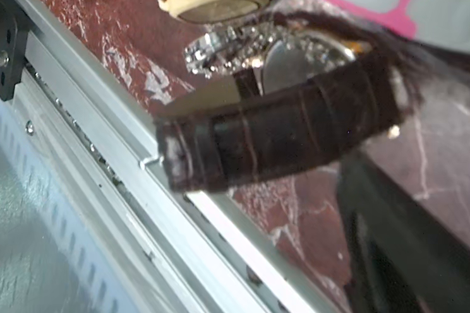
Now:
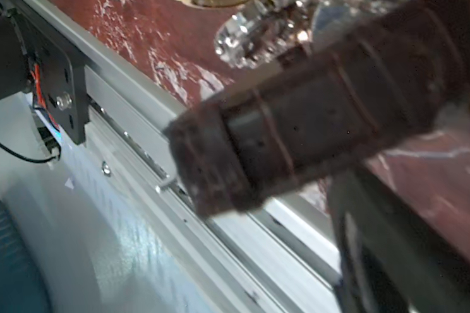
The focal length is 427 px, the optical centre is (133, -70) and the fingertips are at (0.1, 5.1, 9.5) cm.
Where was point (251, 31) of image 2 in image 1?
[218, 49]
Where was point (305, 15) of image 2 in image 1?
[261, 46]
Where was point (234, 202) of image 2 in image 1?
[208, 186]
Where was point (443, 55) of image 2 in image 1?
[368, 107]
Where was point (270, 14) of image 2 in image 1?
[236, 39]
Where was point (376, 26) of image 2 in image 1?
[330, 77]
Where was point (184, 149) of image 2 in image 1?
[177, 140]
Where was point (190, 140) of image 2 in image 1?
[182, 134]
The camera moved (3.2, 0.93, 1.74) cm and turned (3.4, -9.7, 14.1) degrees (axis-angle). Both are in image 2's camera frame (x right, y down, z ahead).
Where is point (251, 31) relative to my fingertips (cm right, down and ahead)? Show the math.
Match in image 1: (218, 49)
Lens distortion: small
Corrected for the turn = (218, 49) rotated by (-3.4, 9.7, -14.1) degrees = (331, 49)
Shift in x = 331 - 251 = 80 px
Pixels from centre = 331 - 133 = 198 px
Depth = (focal length * move right - pixels from centre * move ahead) / shift = (427 * 3.2 - 198 * 1.74) / 80 = (1366.4 - 344.52) / 80 = 1021.88 / 80 = 12.8 cm
Right of the camera: about 3.5 cm
Down from the camera: about 2.8 cm
From the fingertips = (right, down, depth) - fingertips = (3.5, 2.8, 12.8) - (0.1, 5.1, 9.5) = (3.4, -2.3, 3.3) cm
Is that point where the fingertips would close? no
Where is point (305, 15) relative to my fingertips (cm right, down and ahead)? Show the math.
Match in image 1: (261, 46)
Lens distortion: small
Corrected for the turn = (261, 46) rotated by (-3.4, 9.7, -14.1) degrees = (378, 36)
Shift in x = 378 - 305 = 73 px
Pixels from centre = 378 - 133 = 245 px
Depth = (focal length * move right - pixels from centre * move ahead) / shift = (427 * 3.2 - 245 * 1.74) / 73 = (1366.4 - 426.3) / 73 = 940.1 / 73 = 12.9 cm
Right of the camera: about 5.2 cm
Down from the camera: about 2.4 cm
From the fingertips = (right, down, depth) - fingertips = (5.2, 2.4, 12.9) - (0.1, 5.1, 9.5) = (5.1, -2.7, 3.4) cm
Is that point where the fingertips would close? no
